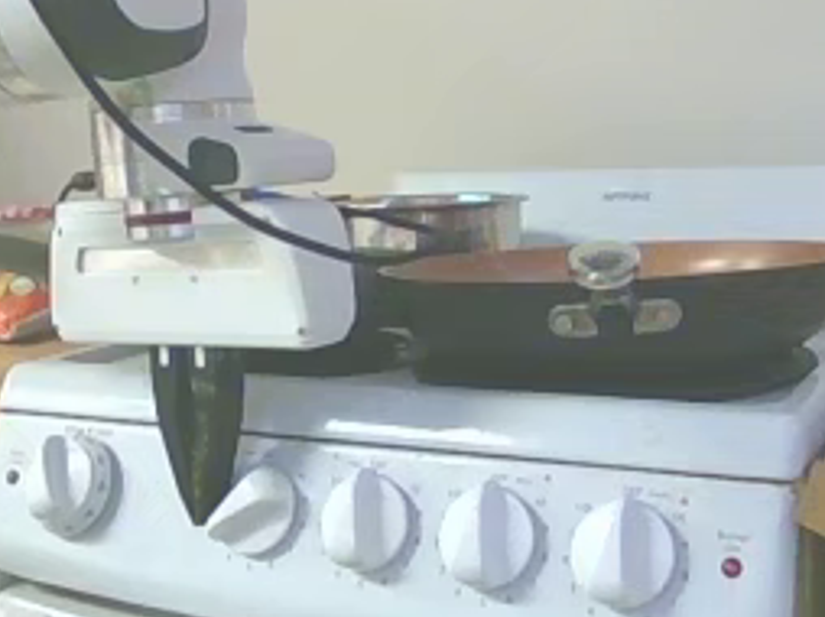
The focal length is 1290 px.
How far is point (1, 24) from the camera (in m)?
0.56
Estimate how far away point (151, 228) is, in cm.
65.6
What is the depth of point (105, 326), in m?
0.70
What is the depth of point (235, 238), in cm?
64.1
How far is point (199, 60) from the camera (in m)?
0.64
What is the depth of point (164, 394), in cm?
69.2
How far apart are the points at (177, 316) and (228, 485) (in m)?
0.10
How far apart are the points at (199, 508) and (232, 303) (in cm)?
12.0
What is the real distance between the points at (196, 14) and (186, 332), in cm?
16.6
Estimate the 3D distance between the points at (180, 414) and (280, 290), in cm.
11.0
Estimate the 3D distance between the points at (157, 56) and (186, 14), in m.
0.03
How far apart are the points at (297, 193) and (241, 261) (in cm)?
4.4
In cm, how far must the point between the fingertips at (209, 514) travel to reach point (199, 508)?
1.3
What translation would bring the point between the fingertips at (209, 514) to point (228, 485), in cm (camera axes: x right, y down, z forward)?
1.1, -1.6, -0.4
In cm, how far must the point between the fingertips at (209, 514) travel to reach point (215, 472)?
2.9
